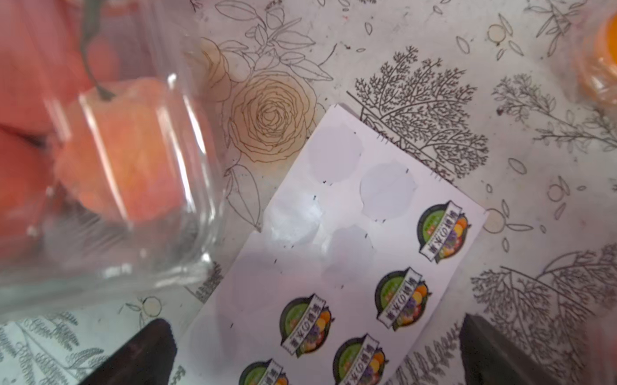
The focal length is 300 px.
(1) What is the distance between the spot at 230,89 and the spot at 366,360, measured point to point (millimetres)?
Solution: 120 mm.
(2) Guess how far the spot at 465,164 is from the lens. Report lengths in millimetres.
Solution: 118 mm.
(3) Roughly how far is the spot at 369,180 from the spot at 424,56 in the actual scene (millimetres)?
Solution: 55 mm.
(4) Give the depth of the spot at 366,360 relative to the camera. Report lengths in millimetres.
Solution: 120 mm.
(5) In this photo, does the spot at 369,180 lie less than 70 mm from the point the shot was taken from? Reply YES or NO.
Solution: NO.
